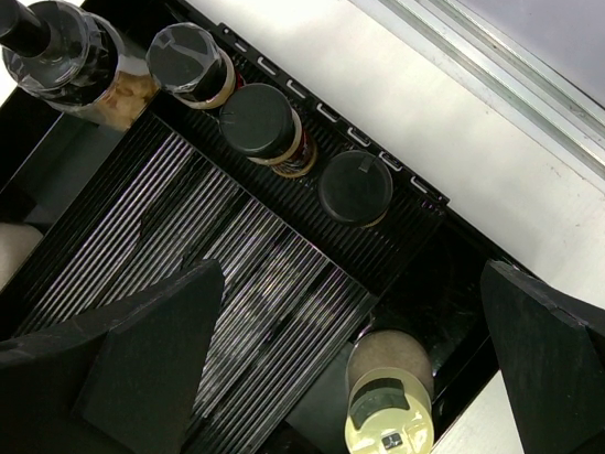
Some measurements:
- Need the left-right offset of the metal rail seen at (529, 111) wrt the fingertips. In cm, please. No need to be exact. Don't use digits.
- fifteen centimetres to the right
- how far in front of the tool tip is the metal rail seen at (529, 111), along the approach
In cm, please. No need to be exact. Don't use digits.
- twenty-one centimetres
- What's the horizontal offset of the pale-yellow-capped jar seen at (388, 420) from the tool tip in this view? In cm, please. No need to be exact. Don't use digits.
- two centimetres to the right
- what is distance of the pale-yellow-capped jar seen at (388, 420) to the camera
In cm, please. No need to be exact. Don't use digits.
- twenty-two centimetres
